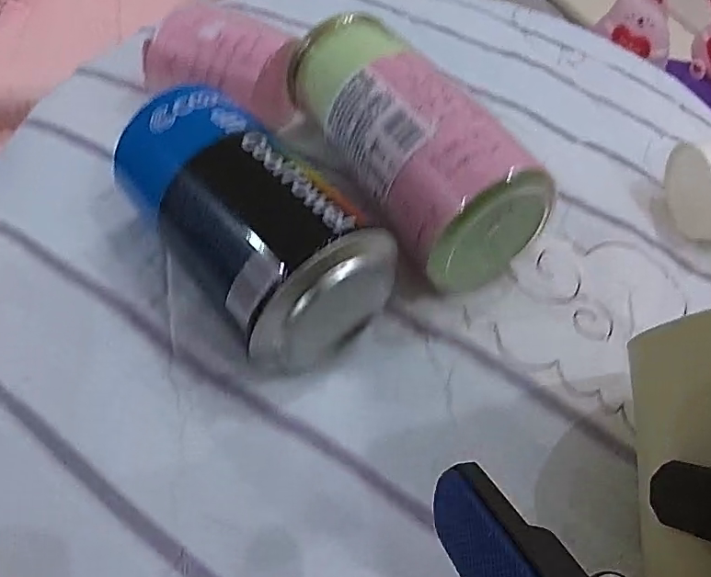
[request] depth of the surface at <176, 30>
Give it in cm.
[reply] 25.7 centimeters.
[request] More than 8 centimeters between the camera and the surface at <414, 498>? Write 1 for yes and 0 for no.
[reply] 1
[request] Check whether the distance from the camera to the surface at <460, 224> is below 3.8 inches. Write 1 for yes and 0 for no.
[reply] 0
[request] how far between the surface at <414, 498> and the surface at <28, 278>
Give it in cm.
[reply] 18.2 centimeters.
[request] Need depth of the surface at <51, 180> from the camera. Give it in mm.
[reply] 256 millimeters.
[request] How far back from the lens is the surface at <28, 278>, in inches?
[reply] 8.5 inches.
